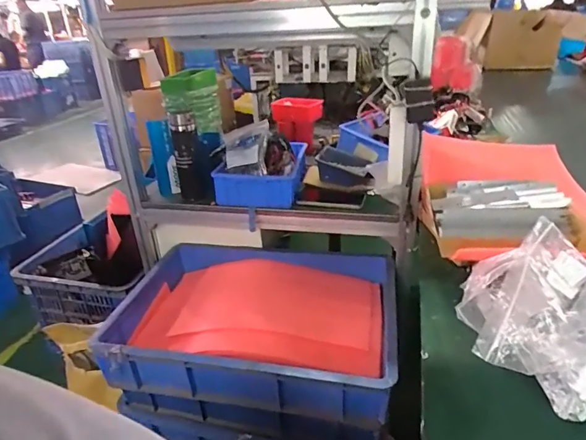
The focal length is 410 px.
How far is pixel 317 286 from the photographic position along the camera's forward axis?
101.5 centimetres

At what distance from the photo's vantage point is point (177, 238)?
1228mm

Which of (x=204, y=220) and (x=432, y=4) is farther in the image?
(x=204, y=220)

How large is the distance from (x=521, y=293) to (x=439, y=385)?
16.5 cm

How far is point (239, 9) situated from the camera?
30.53 inches

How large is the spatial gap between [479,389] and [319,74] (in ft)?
8.527

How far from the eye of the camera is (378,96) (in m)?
1.245

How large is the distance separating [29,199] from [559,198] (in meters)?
2.399

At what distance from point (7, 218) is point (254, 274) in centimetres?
109.6

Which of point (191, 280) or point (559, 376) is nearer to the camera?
point (559, 376)

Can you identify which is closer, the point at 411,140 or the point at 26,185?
the point at 411,140

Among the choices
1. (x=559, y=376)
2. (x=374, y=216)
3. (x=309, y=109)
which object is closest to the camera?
(x=559, y=376)

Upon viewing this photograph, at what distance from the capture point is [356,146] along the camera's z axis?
116.7cm

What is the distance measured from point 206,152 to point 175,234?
27.4cm

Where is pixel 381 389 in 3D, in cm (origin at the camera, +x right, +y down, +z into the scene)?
(15.3, 29.2, 71.1)

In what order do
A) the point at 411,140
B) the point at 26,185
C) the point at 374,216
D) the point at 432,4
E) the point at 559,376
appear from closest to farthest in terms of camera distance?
1. the point at 559,376
2. the point at 432,4
3. the point at 411,140
4. the point at 374,216
5. the point at 26,185

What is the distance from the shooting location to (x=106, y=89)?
0.976 metres

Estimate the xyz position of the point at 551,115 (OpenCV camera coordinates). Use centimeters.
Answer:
(121.1, -48.7, 193.5)

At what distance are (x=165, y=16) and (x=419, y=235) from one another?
70.4 cm

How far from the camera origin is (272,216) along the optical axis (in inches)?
40.72

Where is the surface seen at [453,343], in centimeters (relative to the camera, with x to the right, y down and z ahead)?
(23.2, 17.8, 59.8)

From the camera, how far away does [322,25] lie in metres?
0.835

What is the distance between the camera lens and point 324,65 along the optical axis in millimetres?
2705
